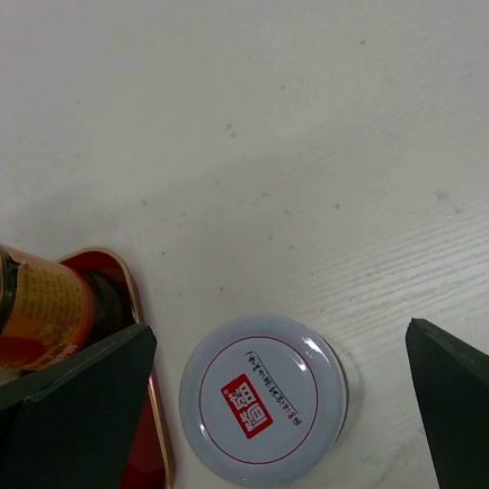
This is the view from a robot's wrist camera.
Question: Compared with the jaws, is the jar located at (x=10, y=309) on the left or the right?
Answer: left

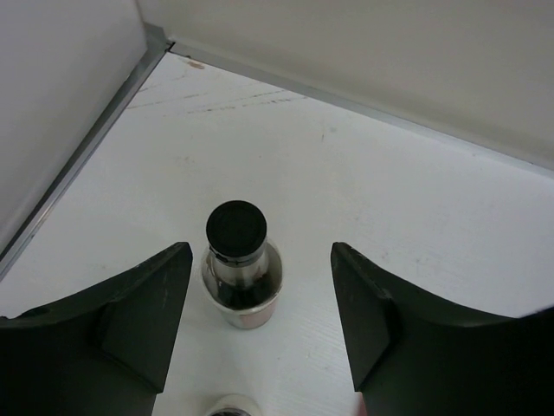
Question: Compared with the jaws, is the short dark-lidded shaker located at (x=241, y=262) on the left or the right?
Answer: left

